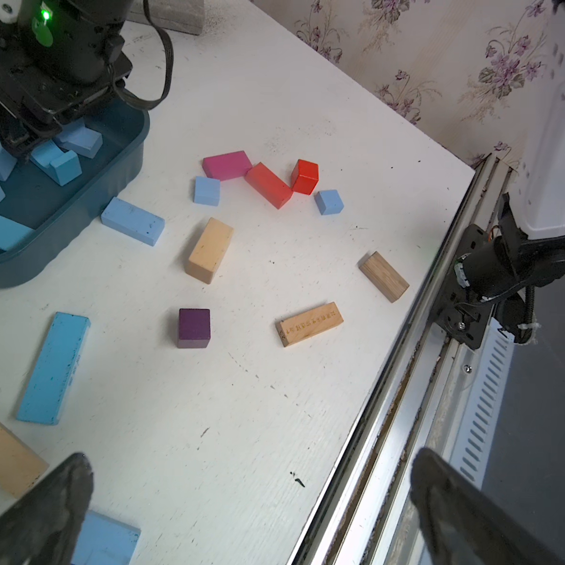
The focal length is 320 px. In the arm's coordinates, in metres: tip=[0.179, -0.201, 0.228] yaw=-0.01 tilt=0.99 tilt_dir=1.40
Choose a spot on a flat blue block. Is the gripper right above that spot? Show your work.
Flat blue block: at (104, 544)
Where the gripper would land: (197, 471)
Offset right in the image ≈ -0.065 m
Offset up in the image ≈ -0.044 m
Image right, in the arm's axes = (cos(yaw), sin(yaw)) = (cos(-0.01), sin(-0.01)) = (1.000, -0.010)
Image up, in the arm's axes = (-sin(yaw), cos(yaw)) = (0.010, 1.000)
Move = offset right · image right + offset up · image up = -0.065 · (1.000, -0.010) + (-0.044) · (0.010, 1.000) = (-0.065, -0.043) m
Goal = tip + move = (0.179, -0.201) + (-0.065, -0.043) = (0.114, -0.244) m
Distance to move = √((-0.065)² + (-0.043)²) = 0.078 m
Lined up (within 0.02 m)? 0.078 ≥ 0.02, so no
